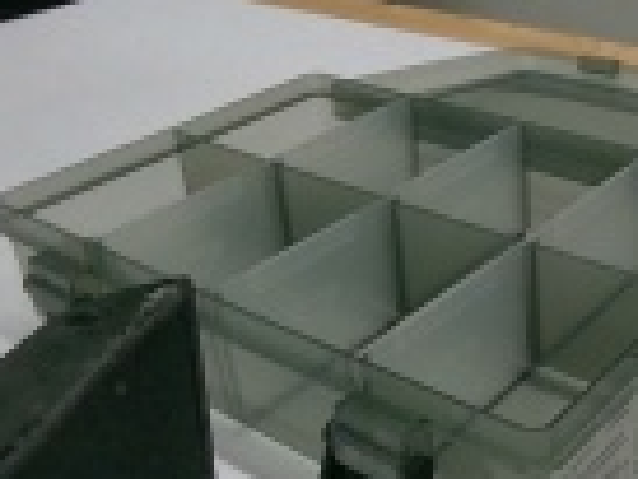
Please tell me whether the surface at column 379, row 104 or the surface at column 169, row 392 is farther from the camera.
Answer: The surface at column 379, row 104
How much distance separates the camera from the surface at column 500, row 341?
Answer: 10.2in
How far away does the surface at column 44, row 365 sit from the point where this was shot?
Answer: 3.2in
The surface at column 486, row 392 and the surface at column 323, row 360: which is further from the camera?
Answer: The surface at column 486, row 392
distance camera the surface at column 463, row 323
Answer: 9.6in
